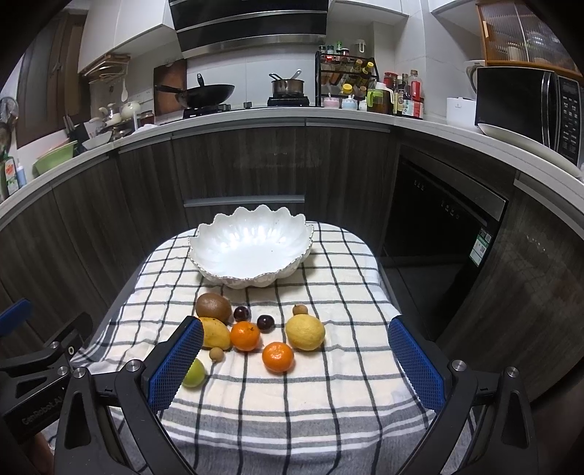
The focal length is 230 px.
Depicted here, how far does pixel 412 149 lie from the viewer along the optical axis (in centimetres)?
69.2

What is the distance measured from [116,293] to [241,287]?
38.84 inches

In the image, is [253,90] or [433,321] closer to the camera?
[433,321]

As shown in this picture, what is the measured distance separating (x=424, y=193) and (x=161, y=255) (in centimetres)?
84.3

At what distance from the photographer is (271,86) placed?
1134 millimetres

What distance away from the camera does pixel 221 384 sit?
10.85 inches

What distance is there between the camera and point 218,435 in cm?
20.8

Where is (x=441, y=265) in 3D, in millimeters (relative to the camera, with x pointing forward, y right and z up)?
(588, 448, -43)

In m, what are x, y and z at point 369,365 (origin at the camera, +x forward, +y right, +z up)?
(0.301, 0.113, -0.175)

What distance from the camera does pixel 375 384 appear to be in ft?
0.898

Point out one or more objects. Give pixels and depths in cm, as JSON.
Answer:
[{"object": "checked cloth", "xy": [329, 395], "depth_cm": 26.6}, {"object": "green fruit", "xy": [195, 373], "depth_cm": 25.6}]

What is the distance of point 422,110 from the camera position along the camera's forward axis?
0.728m

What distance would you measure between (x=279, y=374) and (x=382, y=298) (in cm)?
24.6

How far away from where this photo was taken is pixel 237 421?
23.0 cm

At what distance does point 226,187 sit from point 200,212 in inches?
7.70

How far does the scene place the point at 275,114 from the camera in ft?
2.481

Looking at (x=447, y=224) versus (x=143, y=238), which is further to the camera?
(x=143, y=238)

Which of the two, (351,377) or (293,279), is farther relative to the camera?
(293,279)
